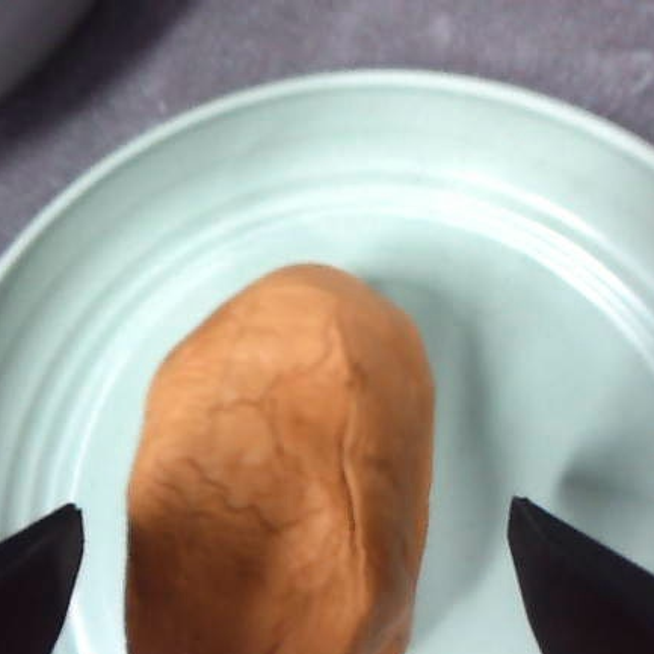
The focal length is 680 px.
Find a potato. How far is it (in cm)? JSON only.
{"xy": [281, 468], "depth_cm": 11.3}
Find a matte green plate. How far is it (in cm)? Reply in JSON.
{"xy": [583, 287], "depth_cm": 14.9}
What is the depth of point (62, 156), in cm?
19.8
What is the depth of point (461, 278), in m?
0.158
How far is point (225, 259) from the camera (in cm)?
17.1
